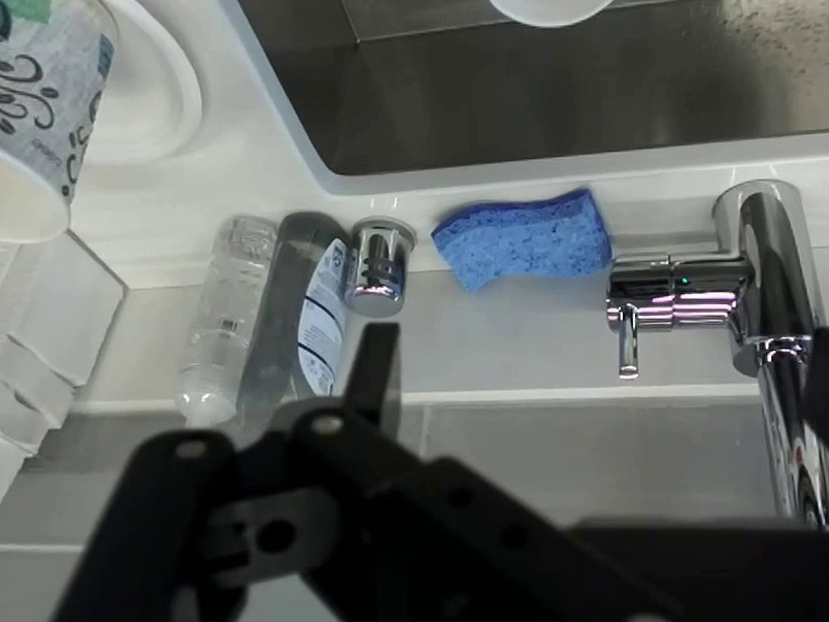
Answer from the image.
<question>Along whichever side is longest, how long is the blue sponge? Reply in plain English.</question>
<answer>The longest measurement of the blue sponge is around 0.11 m.</answer>
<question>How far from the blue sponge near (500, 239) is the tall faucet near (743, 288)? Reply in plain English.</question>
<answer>A straight line from the tall faucet near (743, 288) to the blue sponge near (500, 239) would be 0.16 m long.</answer>
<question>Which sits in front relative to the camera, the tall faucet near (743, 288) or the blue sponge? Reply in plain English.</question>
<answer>In the comparison between the tall faucet near (743, 288) and the blue sponge, the closer to the camera is the tall faucet.</answer>
